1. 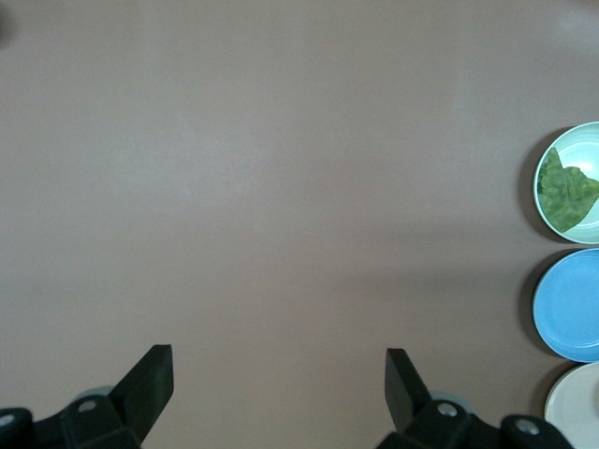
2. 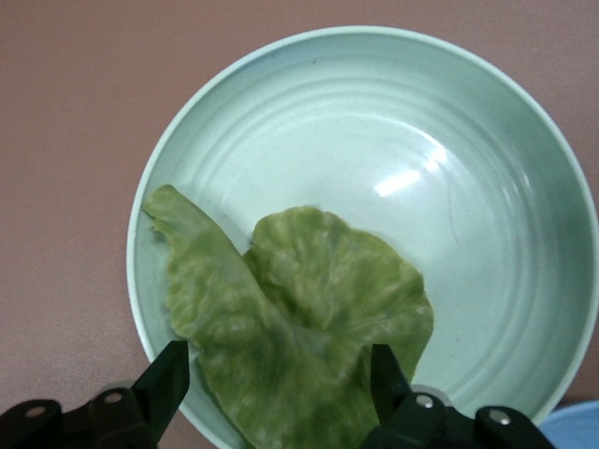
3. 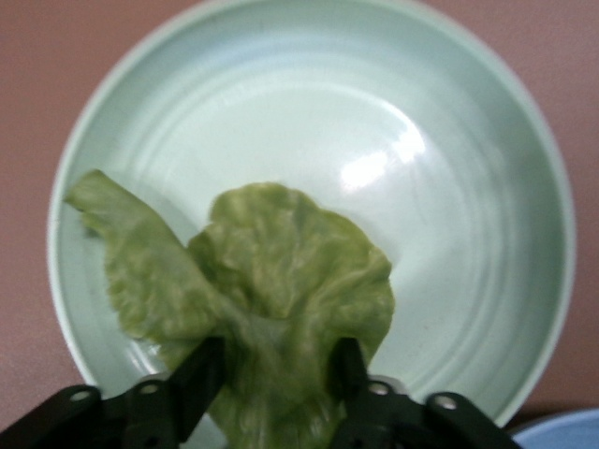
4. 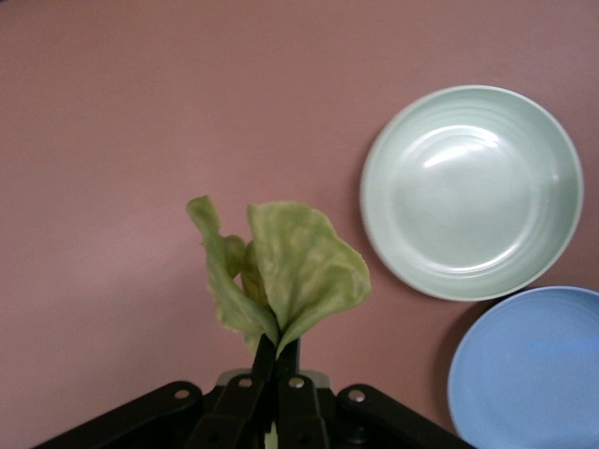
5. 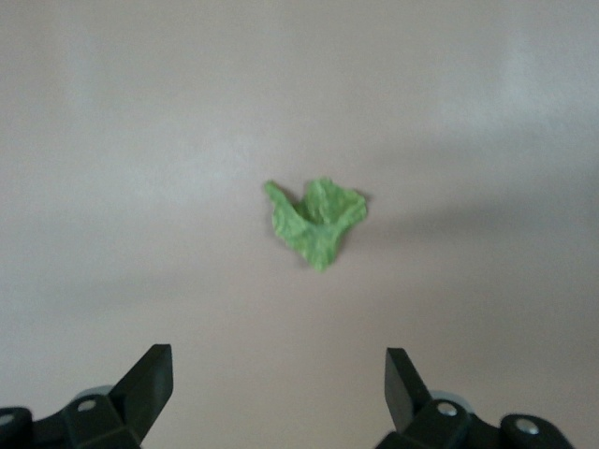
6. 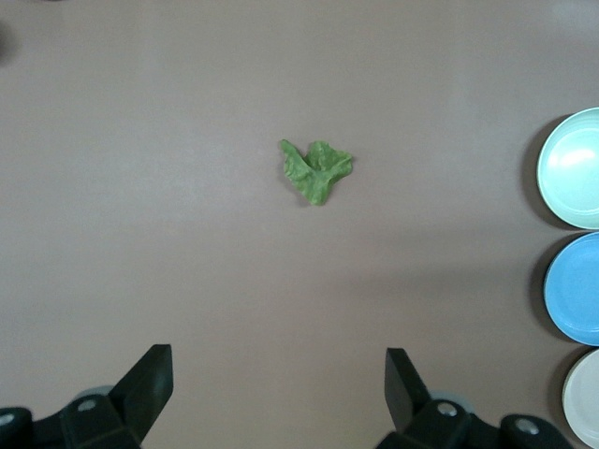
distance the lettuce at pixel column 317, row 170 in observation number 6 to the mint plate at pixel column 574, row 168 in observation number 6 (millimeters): 437
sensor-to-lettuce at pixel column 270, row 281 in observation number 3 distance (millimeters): 145
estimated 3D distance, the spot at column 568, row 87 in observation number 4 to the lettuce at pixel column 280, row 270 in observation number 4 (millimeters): 355
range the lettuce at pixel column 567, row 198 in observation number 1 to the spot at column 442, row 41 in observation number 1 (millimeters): 335
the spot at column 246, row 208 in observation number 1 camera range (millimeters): 620
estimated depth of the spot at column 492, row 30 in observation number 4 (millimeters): 338
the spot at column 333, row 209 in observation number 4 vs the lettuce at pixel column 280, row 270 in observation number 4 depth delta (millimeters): 208
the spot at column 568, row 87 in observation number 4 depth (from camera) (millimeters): 338
